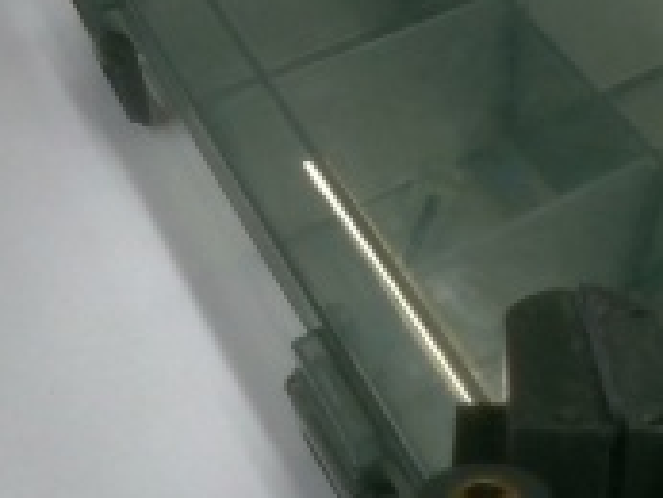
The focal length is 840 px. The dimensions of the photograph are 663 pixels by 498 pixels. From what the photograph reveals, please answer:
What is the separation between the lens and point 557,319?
93mm

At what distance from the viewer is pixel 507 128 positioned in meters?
0.190

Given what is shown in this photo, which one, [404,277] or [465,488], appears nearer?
[465,488]

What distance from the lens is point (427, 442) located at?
4.14 inches

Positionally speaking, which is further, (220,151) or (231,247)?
(231,247)

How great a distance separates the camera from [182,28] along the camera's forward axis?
6.51 inches

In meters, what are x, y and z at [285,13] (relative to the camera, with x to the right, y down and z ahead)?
(-0.009, -0.054, 0.202)

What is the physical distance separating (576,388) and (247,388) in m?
0.100

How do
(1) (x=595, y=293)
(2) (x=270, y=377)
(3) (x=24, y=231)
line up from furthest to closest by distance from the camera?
(3) (x=24, y=231), (2) (x=270, y=377), (1) (x=595, y=293)

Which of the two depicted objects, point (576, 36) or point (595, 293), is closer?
point (595, 293)

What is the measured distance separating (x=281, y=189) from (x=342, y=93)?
1.16 inches

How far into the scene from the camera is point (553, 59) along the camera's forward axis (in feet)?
0.523

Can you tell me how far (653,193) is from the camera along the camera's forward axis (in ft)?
0.437

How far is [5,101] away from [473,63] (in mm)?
119

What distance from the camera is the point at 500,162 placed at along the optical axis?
0.623 feet

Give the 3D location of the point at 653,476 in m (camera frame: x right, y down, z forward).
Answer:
(0.029, 0.021, 0.071)

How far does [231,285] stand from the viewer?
18.4cm

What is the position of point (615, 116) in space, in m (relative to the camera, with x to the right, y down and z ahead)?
(0.052, -0.025, 0.148)

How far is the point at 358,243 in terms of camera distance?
13.1 cm

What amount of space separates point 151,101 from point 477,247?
111 millimetres

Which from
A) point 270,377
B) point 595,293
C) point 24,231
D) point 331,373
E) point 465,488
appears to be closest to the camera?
point 465,488

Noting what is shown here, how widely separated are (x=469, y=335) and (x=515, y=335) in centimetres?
2.3
